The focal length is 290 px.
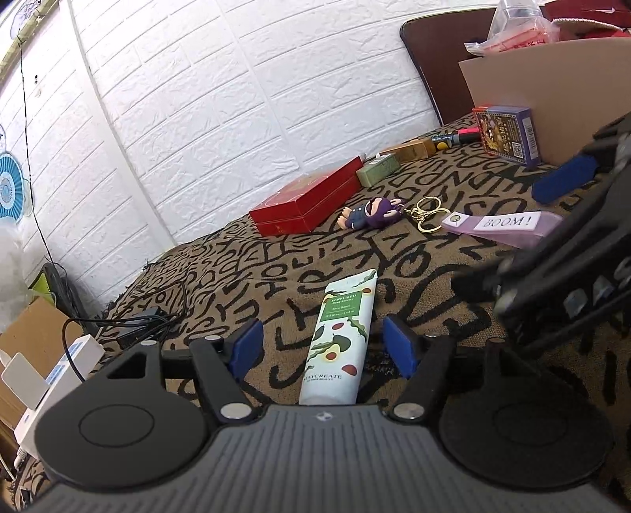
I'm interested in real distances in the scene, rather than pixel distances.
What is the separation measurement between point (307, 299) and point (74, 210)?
21.27 inches

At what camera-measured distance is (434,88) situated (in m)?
0.511

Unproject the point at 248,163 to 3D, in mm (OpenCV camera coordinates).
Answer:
(-132, -173, 495)

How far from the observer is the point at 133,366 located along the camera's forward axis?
7.5cm

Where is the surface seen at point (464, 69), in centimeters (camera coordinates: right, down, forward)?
(15.9, -21.3, 24.9)

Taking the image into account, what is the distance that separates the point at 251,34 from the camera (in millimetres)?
413

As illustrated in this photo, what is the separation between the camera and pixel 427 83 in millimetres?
505

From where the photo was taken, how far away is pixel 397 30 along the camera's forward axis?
0.466 metres

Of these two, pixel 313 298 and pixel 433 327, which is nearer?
pixel 433 327

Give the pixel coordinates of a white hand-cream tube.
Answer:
(340, 339)

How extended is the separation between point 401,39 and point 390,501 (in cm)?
68.5

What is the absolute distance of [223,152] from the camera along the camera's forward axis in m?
0.478

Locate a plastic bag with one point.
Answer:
(517,28)

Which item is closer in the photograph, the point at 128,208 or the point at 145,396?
the point at 145,396

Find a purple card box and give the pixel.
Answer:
[506,133]

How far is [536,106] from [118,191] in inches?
24.70

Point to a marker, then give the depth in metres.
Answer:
(457, 138), 0.344 metres

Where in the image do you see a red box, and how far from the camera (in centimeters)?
(308, 201), 30.2 centimeters

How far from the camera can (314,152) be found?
517 millimetres

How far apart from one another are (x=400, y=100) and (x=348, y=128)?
13.2 centimetres

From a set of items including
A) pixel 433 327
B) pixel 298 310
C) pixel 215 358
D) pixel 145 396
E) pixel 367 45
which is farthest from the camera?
pixel 367 45

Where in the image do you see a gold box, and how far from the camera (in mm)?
[410,150], 363 mm

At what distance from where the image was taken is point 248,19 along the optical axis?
0.401 meters
